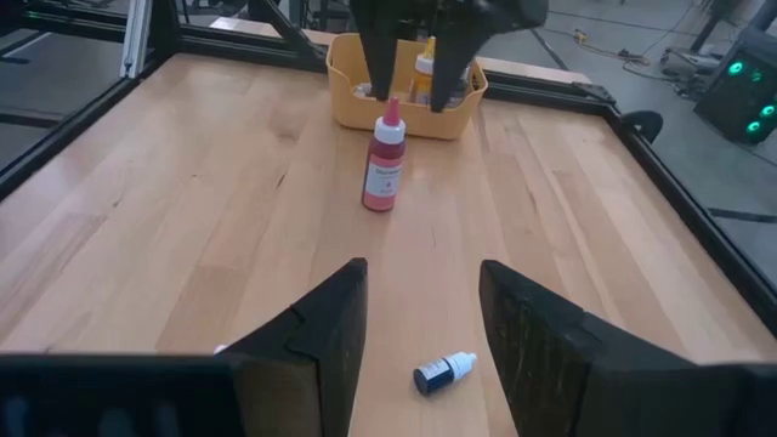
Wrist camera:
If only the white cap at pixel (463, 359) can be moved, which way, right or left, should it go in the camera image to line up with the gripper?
left
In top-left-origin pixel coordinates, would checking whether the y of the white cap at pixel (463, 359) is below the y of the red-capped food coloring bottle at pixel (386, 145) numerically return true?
no
